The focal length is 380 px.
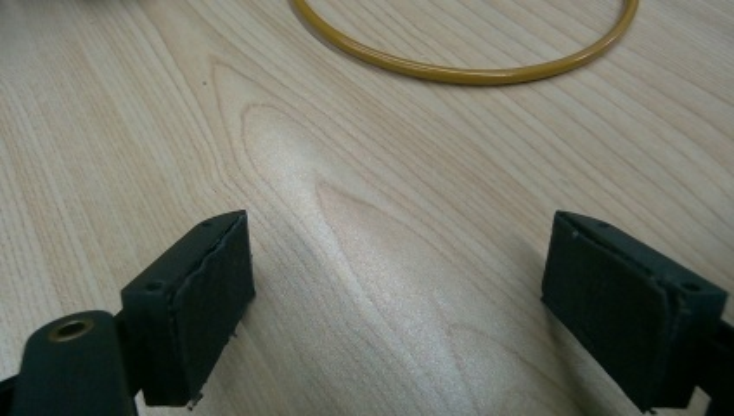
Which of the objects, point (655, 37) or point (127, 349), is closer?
point (127, 349)

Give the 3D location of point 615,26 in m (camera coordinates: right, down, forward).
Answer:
(0.102, -0.074, 0.153)

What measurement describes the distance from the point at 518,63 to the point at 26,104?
18.4 centimetres

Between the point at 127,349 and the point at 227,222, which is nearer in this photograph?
the point at 127,349

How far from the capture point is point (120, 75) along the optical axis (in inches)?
5.63

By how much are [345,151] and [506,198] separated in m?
0.054

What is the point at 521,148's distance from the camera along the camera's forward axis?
12.7cm

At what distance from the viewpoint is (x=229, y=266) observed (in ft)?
0.253

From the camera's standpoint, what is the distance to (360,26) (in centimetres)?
15.6

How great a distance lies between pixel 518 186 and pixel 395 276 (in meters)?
0.050

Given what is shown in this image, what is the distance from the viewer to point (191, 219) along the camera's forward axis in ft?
0.372

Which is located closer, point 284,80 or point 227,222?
point 227,222

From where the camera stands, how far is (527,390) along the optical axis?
91 mm

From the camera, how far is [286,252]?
4.27 inches

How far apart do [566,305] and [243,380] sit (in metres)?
0.077

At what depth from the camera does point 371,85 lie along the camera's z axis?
0.460 feet

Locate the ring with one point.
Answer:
(468, 73)

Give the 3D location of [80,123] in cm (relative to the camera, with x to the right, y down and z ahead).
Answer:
(-10.0, -2.9, 13.1)
